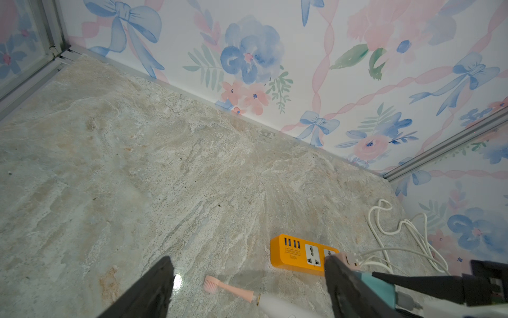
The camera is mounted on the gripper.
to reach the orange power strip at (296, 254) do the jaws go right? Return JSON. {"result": true}
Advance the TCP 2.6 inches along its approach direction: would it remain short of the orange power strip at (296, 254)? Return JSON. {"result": true}
